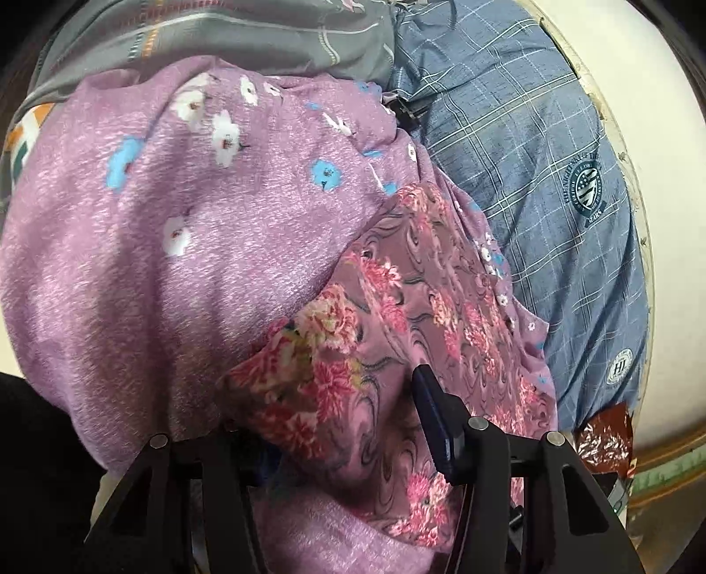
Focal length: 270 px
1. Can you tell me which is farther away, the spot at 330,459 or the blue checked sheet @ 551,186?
the blue checked sheet @ 551,186
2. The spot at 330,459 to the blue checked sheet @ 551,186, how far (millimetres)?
464 millimeters
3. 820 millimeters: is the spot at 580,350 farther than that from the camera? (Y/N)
N
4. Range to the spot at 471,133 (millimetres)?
309 millimeters
